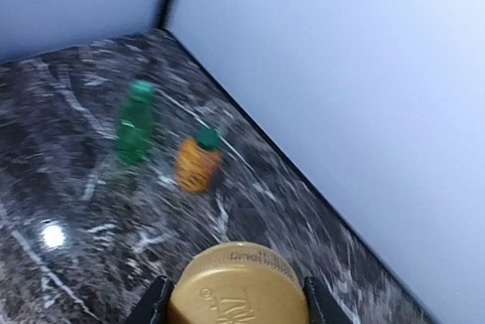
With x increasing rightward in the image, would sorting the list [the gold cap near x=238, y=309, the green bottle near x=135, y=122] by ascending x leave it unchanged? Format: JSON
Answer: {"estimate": "no"}
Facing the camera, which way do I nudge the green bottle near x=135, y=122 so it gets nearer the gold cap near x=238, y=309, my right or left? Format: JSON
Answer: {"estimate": "left"}
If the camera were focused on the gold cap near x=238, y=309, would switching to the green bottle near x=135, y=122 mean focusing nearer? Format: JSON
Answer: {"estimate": "no"}
